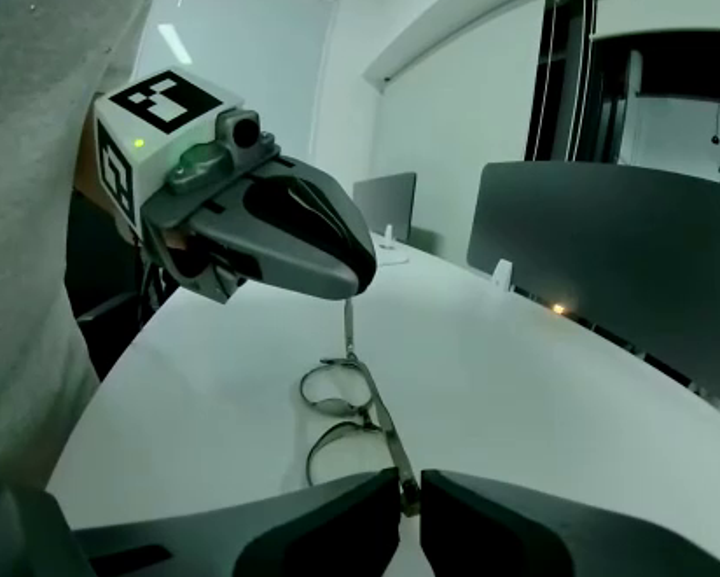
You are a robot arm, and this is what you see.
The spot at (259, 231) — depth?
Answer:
Approx. 142 millimetres.
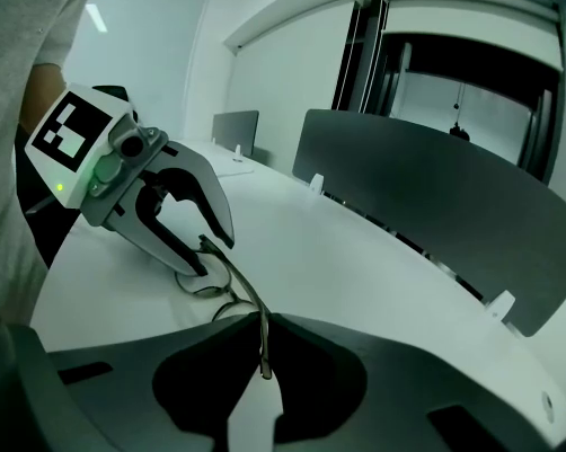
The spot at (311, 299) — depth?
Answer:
Approx. 176 millimetres.
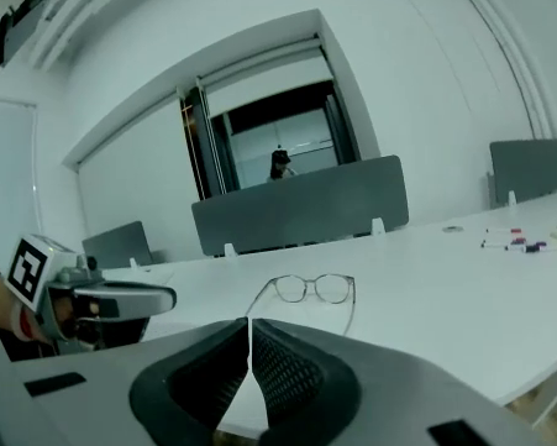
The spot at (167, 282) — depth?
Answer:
Approx. 567 millimetres.
